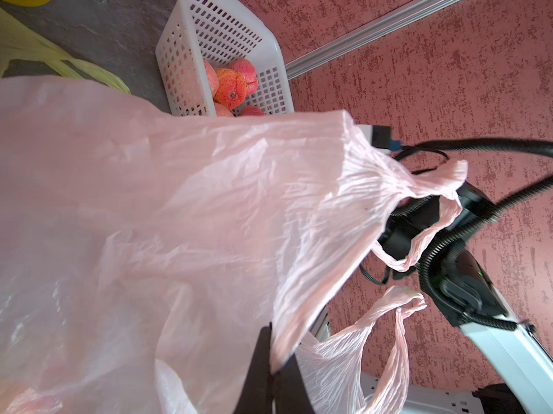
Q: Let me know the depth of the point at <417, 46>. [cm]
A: Roughly 61.4 cm.
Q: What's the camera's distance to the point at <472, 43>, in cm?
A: Roughly 56.6 cm.
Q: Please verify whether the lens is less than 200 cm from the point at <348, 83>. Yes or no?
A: Yes.
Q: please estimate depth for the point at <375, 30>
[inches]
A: Roughly 24.9 in.
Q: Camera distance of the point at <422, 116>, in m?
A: Roughly 0.626 m.
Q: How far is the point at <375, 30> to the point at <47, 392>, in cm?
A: Roughly 85.8 cm.
